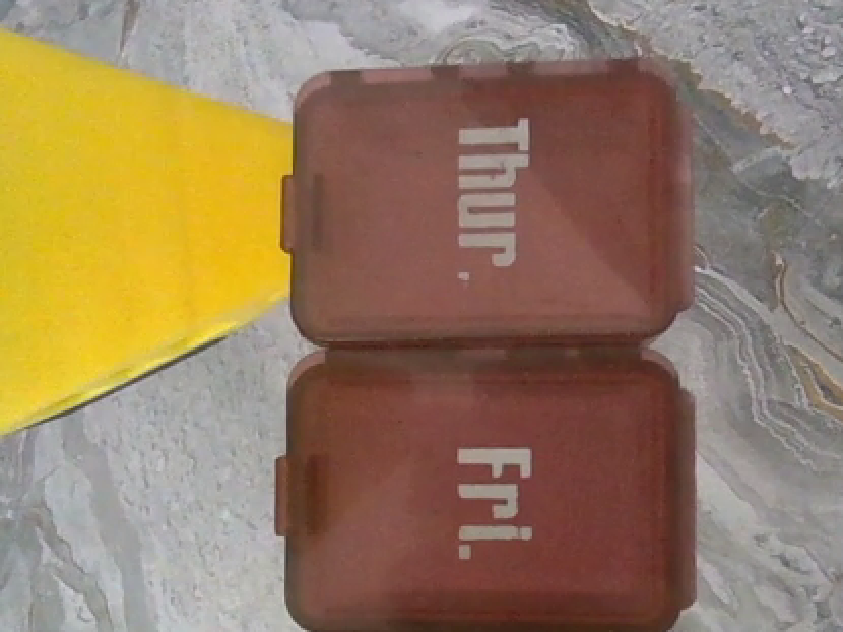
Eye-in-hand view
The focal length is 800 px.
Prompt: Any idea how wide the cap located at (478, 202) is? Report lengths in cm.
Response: about 2.7 centimeters

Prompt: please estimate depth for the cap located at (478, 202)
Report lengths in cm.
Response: about 7.7 centimeters

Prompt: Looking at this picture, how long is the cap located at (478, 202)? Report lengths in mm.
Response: about 40 millimeters

